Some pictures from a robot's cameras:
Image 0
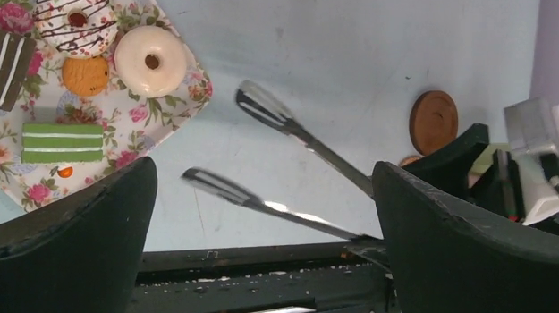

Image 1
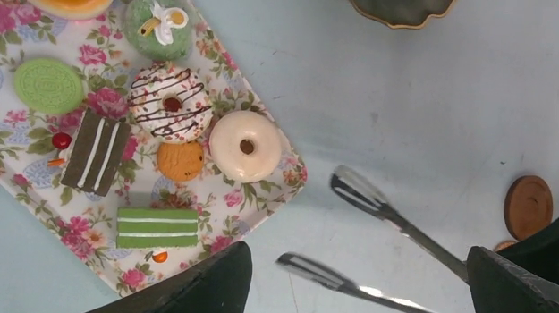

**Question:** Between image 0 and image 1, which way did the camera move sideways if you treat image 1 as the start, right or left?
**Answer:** Right.

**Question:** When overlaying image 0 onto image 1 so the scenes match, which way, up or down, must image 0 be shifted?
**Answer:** Down.

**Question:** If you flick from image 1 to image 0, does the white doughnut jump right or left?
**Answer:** Left.

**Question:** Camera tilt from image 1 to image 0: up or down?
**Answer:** Down.

